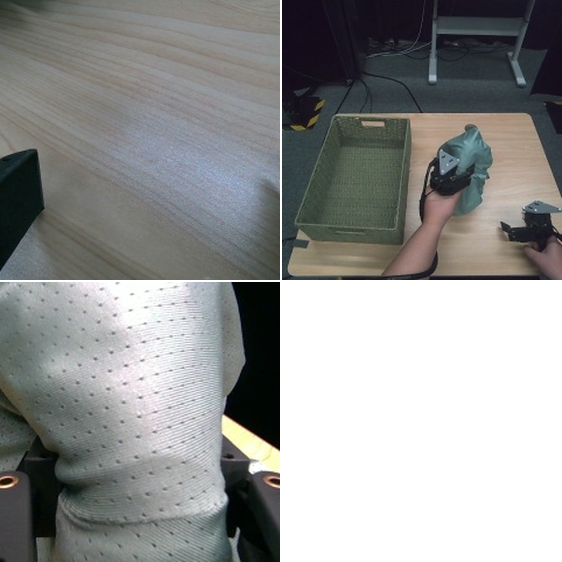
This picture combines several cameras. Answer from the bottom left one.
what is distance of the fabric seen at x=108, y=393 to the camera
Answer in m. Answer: 0.069 meters
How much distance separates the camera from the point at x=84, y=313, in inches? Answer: 2.7 inches
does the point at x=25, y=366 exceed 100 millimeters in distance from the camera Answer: No
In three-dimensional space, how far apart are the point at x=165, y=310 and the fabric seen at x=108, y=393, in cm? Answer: 2.5 centimeters
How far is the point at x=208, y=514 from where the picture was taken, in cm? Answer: 7.1 centimeters
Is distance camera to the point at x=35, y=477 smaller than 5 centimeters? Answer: No
